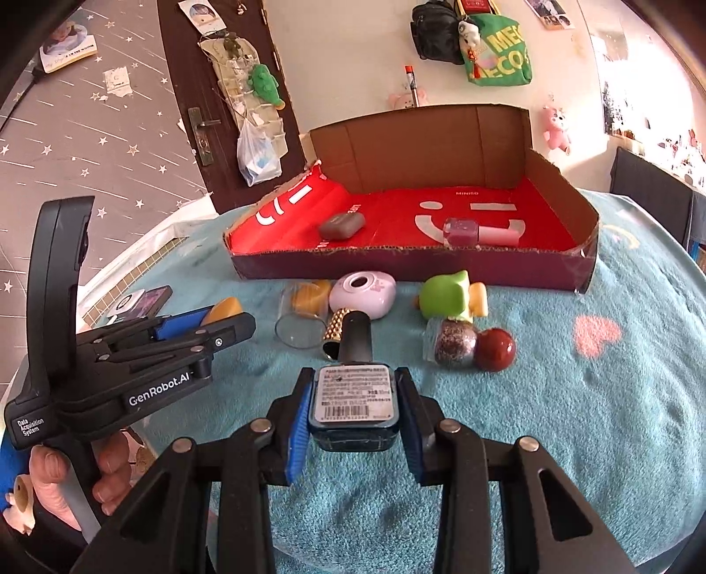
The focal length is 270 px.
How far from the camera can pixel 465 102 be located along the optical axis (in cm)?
96.0

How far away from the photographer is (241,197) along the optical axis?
3.369ft

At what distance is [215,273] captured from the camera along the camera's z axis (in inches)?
13.66

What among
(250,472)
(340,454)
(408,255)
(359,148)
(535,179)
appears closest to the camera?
(250,472)

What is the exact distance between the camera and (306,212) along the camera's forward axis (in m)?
0.373

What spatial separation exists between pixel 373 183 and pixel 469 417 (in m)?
0.407

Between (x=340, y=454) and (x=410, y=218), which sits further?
(x=410, y=218)

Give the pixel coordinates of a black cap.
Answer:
(357, 338)

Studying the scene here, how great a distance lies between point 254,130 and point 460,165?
100.6 cm

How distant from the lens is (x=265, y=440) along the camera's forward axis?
0.071 metres

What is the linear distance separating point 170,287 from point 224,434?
0.979 ft

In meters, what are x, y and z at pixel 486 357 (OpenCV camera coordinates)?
(0.076, 0.029, 0.140)

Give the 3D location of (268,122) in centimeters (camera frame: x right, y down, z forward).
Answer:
(-41.3, -89.5, 104.1)

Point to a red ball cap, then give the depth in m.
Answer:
[496,349], 0.137 m

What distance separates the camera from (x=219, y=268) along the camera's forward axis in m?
0.359

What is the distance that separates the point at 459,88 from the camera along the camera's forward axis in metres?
0.921

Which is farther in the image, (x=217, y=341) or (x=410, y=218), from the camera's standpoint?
(x=410, y=218)

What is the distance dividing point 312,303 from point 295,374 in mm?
60

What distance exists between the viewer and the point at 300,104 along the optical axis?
1.215m
